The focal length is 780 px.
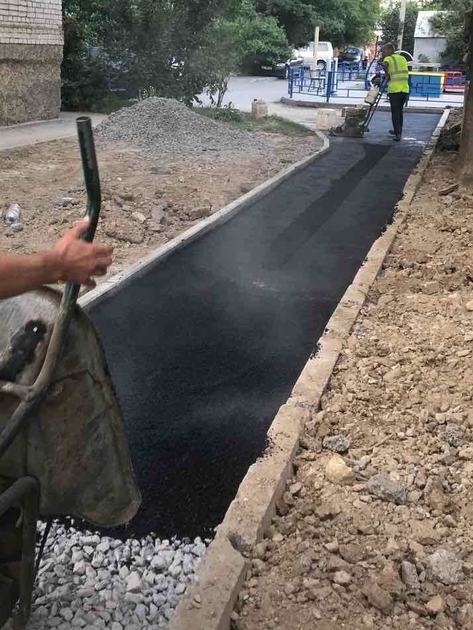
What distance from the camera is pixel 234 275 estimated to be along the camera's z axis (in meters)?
6.78

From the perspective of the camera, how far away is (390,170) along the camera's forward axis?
12505mm

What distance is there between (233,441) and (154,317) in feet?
6.03

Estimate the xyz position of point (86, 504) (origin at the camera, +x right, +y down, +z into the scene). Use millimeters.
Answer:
(-430, 542, 2243)

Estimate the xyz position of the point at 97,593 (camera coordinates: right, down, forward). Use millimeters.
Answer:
(-503, 999, 2842)

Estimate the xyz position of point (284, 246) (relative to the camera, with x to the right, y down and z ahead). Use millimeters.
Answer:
(473, -686, 7820)

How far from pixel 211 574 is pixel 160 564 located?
301 millimetres

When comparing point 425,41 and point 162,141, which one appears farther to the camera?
point 425,41

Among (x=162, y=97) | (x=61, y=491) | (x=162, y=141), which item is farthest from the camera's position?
(x=162, y=97)

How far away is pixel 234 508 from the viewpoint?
3279mm

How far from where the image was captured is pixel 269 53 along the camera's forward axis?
44.0 meters

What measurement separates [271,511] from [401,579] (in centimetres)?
61

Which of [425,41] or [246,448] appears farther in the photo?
[425,41]

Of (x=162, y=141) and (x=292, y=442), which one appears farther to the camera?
(x=162, y=141)

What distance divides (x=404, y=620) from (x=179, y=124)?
42.9 ft

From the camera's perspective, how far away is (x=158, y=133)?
1415 centimetres

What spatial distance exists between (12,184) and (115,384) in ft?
19.2

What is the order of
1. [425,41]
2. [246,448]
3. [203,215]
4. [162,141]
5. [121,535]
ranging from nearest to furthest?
1. [121,535]
2. [246,448]
3. [203,215]
4. [162,141]
5. [425,41]

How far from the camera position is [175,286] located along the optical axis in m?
6.34

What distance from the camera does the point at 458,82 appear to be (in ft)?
97.3

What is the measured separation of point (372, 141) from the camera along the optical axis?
1614cm

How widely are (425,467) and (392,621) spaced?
1.02 m

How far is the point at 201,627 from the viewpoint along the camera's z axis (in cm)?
259
